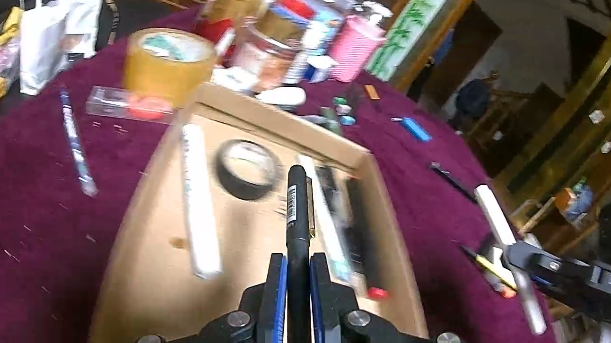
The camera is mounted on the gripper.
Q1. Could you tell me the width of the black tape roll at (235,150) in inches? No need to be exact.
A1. 2 inches

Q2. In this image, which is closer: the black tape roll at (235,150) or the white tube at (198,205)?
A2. the white tube

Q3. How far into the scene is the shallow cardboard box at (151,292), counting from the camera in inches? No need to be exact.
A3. 6 inches

